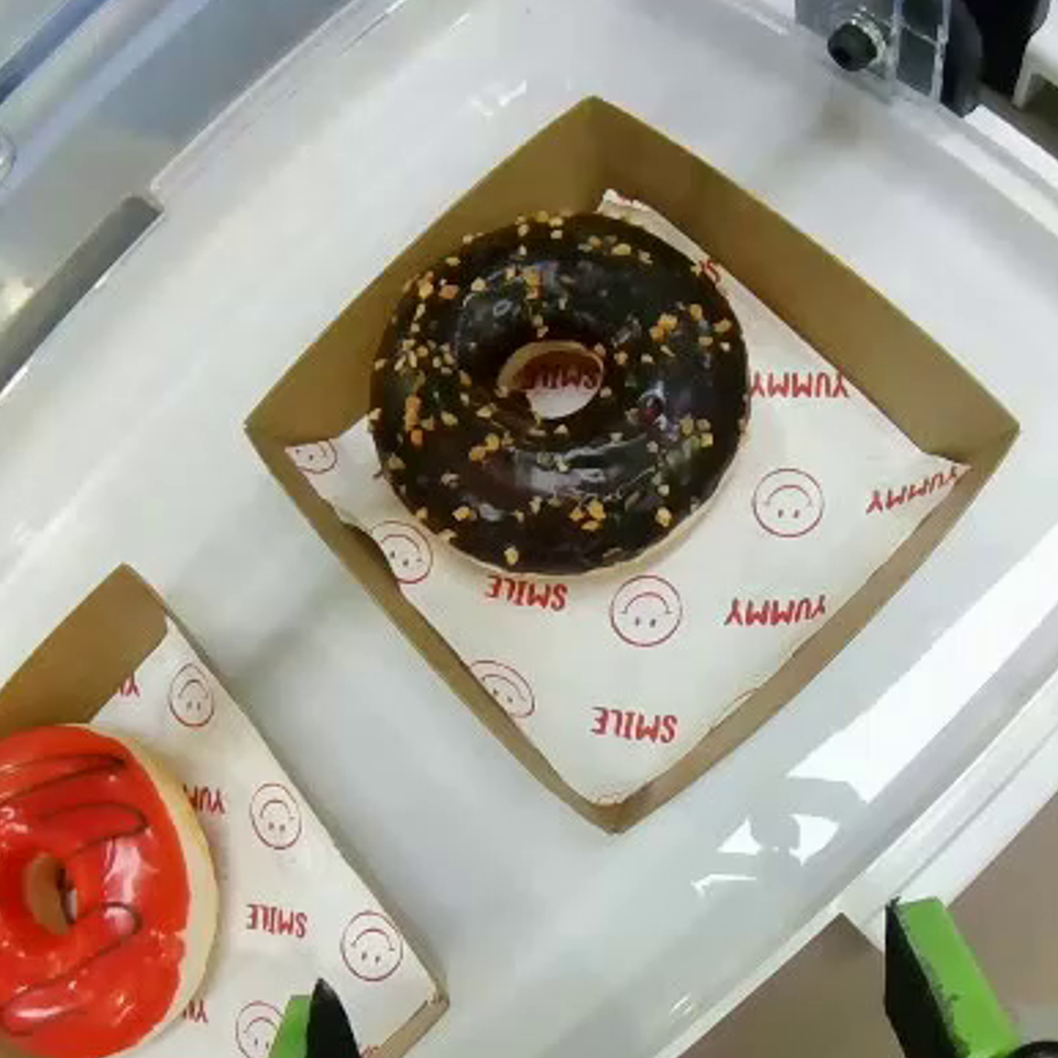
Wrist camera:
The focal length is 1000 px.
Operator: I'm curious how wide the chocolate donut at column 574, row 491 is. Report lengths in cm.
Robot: 8.8 centimeters
